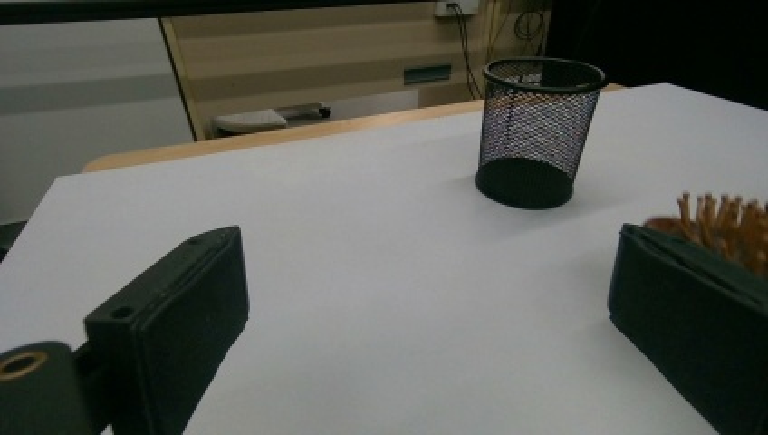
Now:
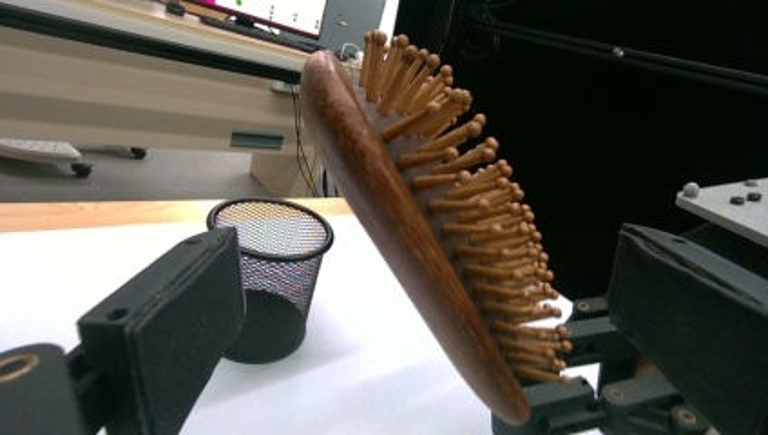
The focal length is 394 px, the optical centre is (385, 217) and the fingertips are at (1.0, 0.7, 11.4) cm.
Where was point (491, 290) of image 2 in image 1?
out of view
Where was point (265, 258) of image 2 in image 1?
[534, 90]
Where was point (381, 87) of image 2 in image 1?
out of view
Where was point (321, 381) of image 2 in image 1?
[605, 222]
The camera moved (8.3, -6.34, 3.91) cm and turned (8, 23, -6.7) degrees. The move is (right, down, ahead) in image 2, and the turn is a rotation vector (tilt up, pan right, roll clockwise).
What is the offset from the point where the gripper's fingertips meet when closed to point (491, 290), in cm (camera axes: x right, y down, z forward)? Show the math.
In image 1: out of view, so can't triangulate
Depth by eye ≈ 10.8 cm
Right of the camera = (x − centre x) × depth / focal length = (491 − 385) × 10.8 / 394 = 2.9 cm
Down from the camera = (y − centre y) × depth / focal length = (290 − 217) × 10.8 / 394 = 2.0 cm
From the fingertips = (right, down, depth) − fingertips = (2.9, 2.0, 10.8) − (1.0, 0.7, 11.4) = (1.9, 1.3, -0.6) cm
Between the fingers? maybe
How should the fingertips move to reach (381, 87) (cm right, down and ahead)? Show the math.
In image 1: out of view, so can't triangulate
Depth by eye ≈ 10.1 cm
Right of the camera = (x − centre x) × depth / focal length = (381 − 385) × 10.1 / 394 = -0.1 cm
Down from the camera = (y − centre y) × depth / focal length = (87 − 217) × 10.1 / 394 = -3.3 cm
From the fingertips = (right, down, depth) − fingertips = (-0.1, -3.3, 10.1) − (1.0, 0.7, 11.4) = (-1.1, -4.0, -1.3) cm
Between the fingers? no
